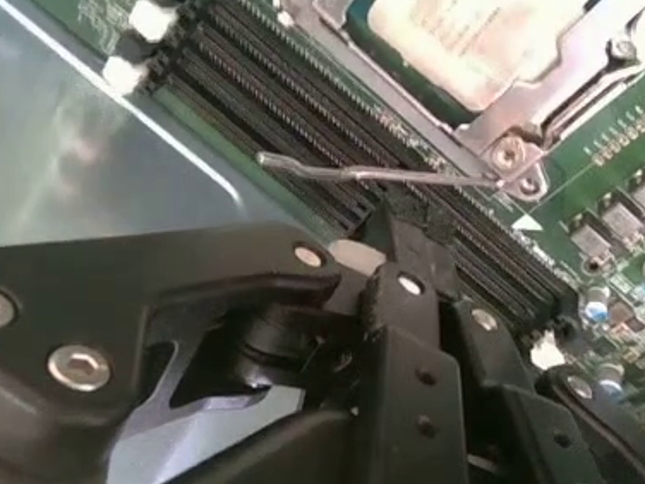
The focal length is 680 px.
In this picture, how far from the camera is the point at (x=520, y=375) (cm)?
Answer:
The point at (x=520, y=375) is at a depth of 11.0 cm.
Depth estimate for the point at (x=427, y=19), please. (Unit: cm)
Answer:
The point at (x=427, y=19) has a depth from the camera of 16.5 cm.
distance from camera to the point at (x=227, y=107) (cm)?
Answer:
Looking through the camera, the point at (x=227, y=107) is about 20.6 cm away.
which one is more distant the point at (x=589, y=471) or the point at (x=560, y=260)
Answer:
Between the point at (x=589, y=471) and the point at (x=560, y=260), the greater distance from the camera belongs to the point at (x=560, y=260).
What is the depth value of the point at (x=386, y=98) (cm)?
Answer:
The range from the camera to the point at (x=386, y=98) is 18.7 cm.
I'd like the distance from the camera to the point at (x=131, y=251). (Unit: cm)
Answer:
The camera depth at the point at (x=131, y=251) is 9.0 cm.
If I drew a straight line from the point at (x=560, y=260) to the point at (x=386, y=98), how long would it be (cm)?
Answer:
In the real scene, the point at (x=560, y=260) and the point at (x=386, y=98) are separated by 7.0 cm, point to point.
